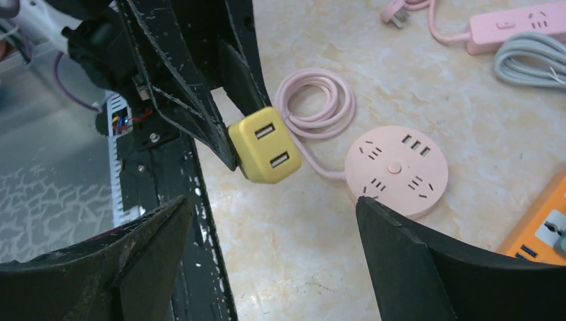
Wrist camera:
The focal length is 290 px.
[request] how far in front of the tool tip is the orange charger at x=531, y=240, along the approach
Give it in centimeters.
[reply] 3.2 centimeters
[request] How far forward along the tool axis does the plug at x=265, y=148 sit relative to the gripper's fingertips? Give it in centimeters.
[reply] 2.7 centimeters
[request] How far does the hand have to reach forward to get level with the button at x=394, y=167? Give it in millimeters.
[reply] 119 millimeters
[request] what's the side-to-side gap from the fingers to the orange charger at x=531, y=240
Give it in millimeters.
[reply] right by 229 millimeters
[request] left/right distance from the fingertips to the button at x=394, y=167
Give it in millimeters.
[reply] right by 126 millimeters
